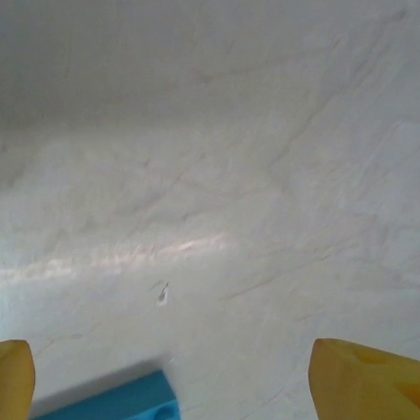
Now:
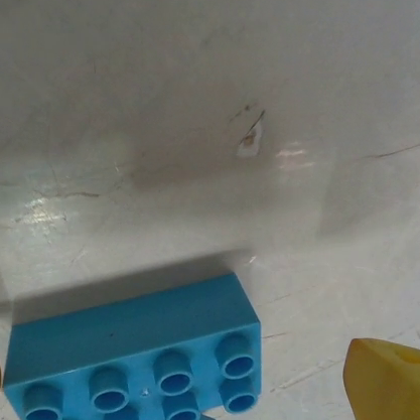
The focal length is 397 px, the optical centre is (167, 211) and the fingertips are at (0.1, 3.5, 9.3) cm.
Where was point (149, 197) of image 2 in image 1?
[109, 333]
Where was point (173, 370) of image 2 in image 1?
out of view
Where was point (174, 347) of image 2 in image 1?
out of view
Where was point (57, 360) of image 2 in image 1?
out of view
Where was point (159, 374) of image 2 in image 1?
out of view
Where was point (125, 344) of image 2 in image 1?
out of view
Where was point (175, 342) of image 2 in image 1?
[130, 417]
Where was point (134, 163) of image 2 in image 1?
[99, 317]
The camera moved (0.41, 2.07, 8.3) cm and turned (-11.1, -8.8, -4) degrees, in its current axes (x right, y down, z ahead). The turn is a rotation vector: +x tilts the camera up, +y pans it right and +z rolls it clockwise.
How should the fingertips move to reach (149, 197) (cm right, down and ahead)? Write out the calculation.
Same point in image 1: (109, 333)
Lens distortion: small
Without the rotation = (109, 333) rotated by (11.1, 8.8, 4) degrees = (166, 250)
Disparity in y = 250 - 197 = 53 px
Pixels from centre = 250 - 211 = 39 px
Depth = (focal length · move down - pixels from centre · move ahead) / disparity = (397 · 2.07 - 39 · 8.3) / 53 = (821.79 - 323.7) / 53 = 498.09 / 53 = 9.4 cm
Right of the camera = (x - centre x) · depth / focal length = (149 - 167) · 9.4 / 397 = -0.4 cm
Down from the camera = (y - centre y) · depth / focal length = (197 - 211) · 9.4 / 397 = -0.3 cm
Offset = (right, down, depth) - fingertips = (-0.4, -0.3, 9.4) - (0.1, 3.5, 9.3) = (-0.5, -3.8, 0.1) cm
If I closed now, would that point be between the fingertips? no
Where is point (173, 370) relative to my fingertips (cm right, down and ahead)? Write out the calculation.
Same point in image 1: out of view, so can't triangulate
Estimated depth ≈ 9.3 cm
Right of the camera = (x - centre x) · depth / focal length = (173 - 167) · 9.3 / 397 = 0.1 cm
Down from the camera = (y - centre y) · depth / focal length = (370 - 211) · 9.3 / 397 = 3.7 cm
Offset = (right, down, depth) - fingertips = (0.1, 3.7, 9.3) - (0.1, 3.5, 9.3) = (0.0, 0.2, 0.0) cm
If I closed now, would that point be between the fingertips? yes
